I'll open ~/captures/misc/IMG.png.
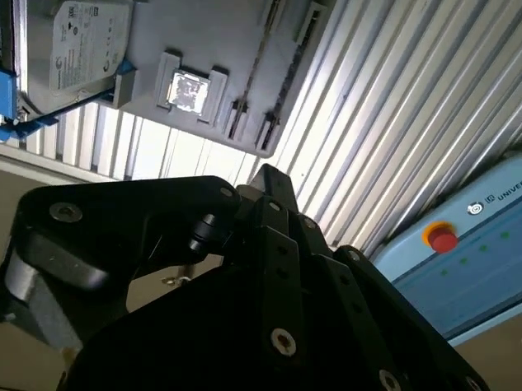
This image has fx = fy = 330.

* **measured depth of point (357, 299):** 0.084 metres
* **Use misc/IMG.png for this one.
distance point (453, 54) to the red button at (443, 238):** 0.195 metres
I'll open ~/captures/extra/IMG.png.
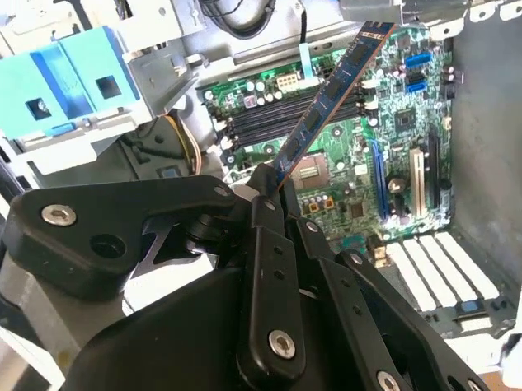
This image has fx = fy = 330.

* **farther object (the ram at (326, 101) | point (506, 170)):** point (506, 170)
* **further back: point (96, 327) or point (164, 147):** point (164, 147)
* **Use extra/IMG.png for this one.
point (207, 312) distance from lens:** 0.070 metres
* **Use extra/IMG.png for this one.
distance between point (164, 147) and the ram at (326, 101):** 0.262 metres
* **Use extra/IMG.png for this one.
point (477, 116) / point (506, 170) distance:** 0.058 metres
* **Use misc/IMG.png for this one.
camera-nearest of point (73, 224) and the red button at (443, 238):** point (73, 224)
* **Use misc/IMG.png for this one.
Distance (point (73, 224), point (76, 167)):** 0.359 metres
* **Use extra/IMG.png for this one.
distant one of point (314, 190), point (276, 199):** point (314, 190)
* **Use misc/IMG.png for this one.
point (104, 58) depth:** 0.270 metres
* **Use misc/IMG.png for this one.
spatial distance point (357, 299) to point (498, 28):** 0.352 metres
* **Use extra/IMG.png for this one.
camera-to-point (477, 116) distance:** 0.303 metres
